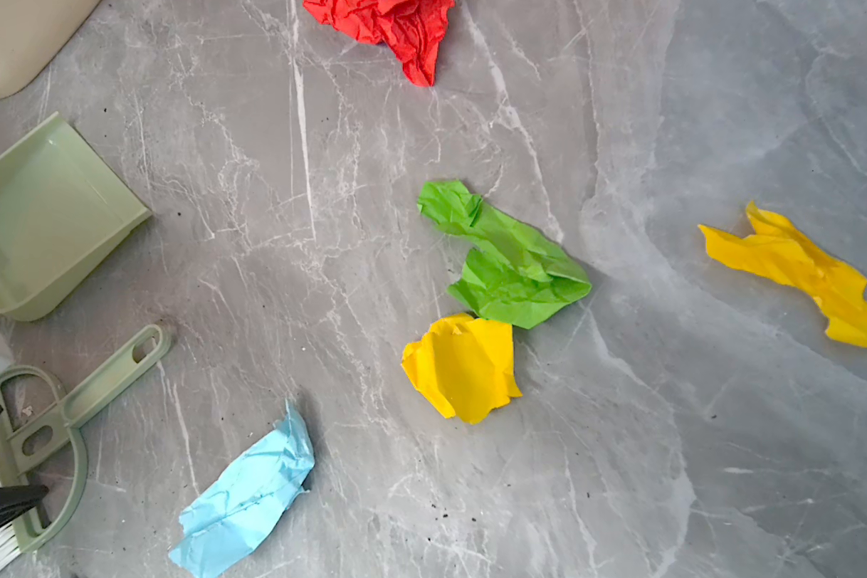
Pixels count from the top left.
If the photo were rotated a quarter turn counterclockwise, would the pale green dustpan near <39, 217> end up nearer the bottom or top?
bottom

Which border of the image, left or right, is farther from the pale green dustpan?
right

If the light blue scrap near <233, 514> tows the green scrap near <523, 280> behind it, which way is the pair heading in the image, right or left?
left

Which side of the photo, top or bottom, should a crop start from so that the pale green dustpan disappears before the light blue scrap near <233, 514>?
top

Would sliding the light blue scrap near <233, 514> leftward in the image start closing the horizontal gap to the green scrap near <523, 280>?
no

